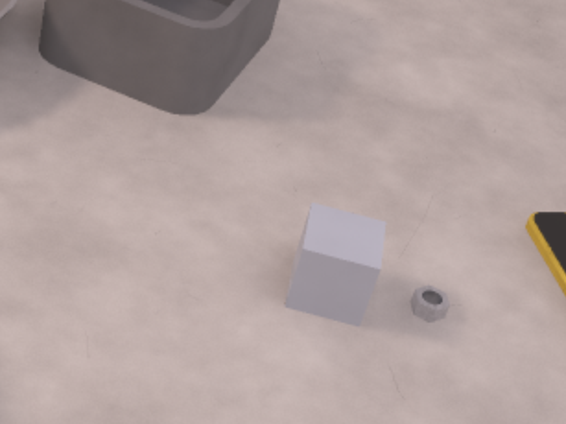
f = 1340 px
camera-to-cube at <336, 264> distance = 62.0 centimetres
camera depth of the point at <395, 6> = 90.3 centimetres
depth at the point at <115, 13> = 72.3 centimetres
